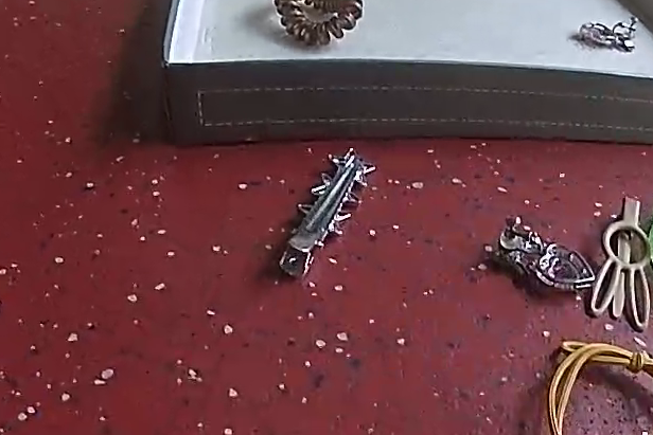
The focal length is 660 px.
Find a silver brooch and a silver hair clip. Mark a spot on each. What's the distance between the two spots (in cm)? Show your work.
Silver brooch: at (537, 253), depth ~ 20.9 cm
Silver hair clip: at (322, 214), depth ~ 20.9 cm
Gap across the image ~ 7.1 cm
Depth gap = 20.9 - 20.9 = 0.0 cm
Total distance = sqrt(gap across the image**2 + depth gap**2) = sqrt(7.1**2 + 0.0**2) = 7.1 cm
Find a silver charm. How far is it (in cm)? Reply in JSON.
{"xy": [609, 34], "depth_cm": 32.3}
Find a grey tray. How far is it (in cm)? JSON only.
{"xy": [469, 113], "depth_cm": 24.7}
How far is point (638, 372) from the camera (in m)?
0.182
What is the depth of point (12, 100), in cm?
26.7
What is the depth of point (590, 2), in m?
0.372
